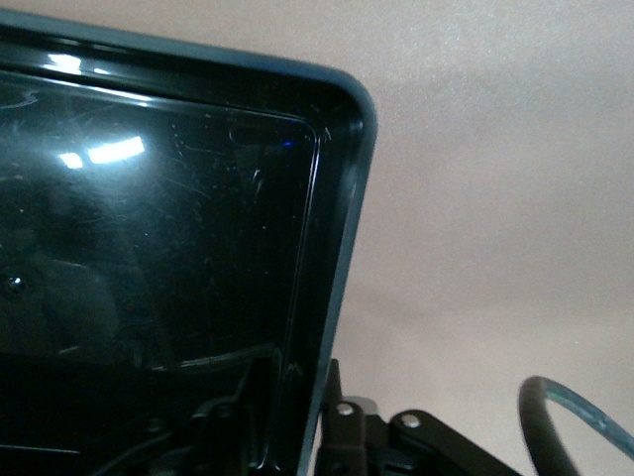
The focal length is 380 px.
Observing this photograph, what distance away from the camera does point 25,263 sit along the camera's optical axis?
0.643 ft

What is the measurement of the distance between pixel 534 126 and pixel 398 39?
0.084m

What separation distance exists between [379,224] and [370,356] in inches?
3.24

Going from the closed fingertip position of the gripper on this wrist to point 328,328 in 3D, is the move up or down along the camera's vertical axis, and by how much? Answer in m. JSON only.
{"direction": "up", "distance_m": 0.033}

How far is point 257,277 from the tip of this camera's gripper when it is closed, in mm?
61

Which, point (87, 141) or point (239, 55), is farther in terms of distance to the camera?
point (87, 141)

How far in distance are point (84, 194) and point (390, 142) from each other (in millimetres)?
155

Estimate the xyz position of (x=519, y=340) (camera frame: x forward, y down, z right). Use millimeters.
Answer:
(233, 62, 122)

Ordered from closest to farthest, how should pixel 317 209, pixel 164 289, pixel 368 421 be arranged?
pixel 368 421, pixel 317 209, pixel 164 289

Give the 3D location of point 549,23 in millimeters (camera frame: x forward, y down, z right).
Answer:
(184, -105, 112)

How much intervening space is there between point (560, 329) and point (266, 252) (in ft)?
0.602

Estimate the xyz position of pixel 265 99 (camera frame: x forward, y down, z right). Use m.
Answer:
(0.173, -0.063, -0.024)

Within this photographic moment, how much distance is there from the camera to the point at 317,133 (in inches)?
7.00

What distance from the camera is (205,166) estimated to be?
185 millimetres

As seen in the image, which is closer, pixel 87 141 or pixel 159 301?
pixel 87 141

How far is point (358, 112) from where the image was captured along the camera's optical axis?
0.100 m

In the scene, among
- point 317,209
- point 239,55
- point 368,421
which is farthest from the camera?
point 317,209

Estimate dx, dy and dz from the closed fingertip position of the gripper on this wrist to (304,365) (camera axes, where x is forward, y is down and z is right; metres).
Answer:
(-0.017, -0.012, 0.005)

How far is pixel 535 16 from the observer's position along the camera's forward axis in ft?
0.601

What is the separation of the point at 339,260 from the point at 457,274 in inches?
5.22

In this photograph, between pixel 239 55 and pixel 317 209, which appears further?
pixel 317 209

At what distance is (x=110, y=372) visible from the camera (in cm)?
21.6

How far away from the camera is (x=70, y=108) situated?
17.3 cm

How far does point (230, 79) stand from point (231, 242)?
78mm

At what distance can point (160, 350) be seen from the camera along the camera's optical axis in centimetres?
21.2

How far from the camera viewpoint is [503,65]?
0.620ft

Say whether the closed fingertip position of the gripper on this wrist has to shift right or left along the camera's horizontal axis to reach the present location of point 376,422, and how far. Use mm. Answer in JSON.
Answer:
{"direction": "right", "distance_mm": 28}
